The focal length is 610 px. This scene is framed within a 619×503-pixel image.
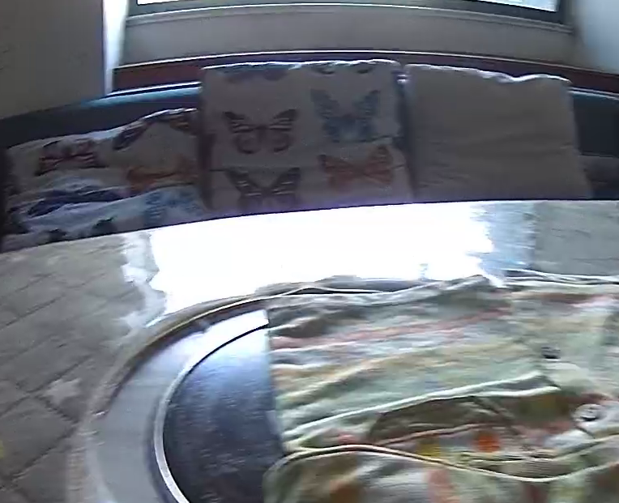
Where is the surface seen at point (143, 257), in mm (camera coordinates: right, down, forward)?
(-149, 0, 529)

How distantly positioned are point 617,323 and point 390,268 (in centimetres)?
18.4

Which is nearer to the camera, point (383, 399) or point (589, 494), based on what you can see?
point (589, 494)

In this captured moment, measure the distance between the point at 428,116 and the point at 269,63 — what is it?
0.524 metres

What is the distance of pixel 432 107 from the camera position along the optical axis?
1875 millimetres

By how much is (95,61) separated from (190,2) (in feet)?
2.637

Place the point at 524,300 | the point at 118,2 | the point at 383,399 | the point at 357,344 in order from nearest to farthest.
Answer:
1. the point at 383,399
2. the point at 357,344
3. the point at 524,300
4. the point at 118,2

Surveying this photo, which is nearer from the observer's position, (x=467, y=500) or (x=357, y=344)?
(x=467, y=500)

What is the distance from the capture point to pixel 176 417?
1.004ft

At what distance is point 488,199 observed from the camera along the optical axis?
185.8 cm

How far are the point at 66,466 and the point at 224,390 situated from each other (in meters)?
0.100

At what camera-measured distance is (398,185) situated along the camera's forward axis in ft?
6.050

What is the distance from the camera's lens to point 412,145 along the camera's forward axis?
188.9 centimetres

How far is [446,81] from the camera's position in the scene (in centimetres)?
187.0

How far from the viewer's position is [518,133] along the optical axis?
188.6 cm

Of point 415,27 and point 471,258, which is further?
point 415,27

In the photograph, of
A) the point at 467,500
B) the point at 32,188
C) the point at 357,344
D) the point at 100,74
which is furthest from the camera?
the point at 100,74

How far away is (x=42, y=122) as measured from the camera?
5.752ft

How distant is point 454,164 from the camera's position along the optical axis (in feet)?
6.160

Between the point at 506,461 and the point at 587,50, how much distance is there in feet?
9.408

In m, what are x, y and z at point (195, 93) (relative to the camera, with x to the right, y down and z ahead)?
(-0.367, -0.502, 1.835)

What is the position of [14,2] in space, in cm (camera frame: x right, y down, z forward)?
(-100.2, -87.2, 171.8)

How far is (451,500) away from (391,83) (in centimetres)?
177.5
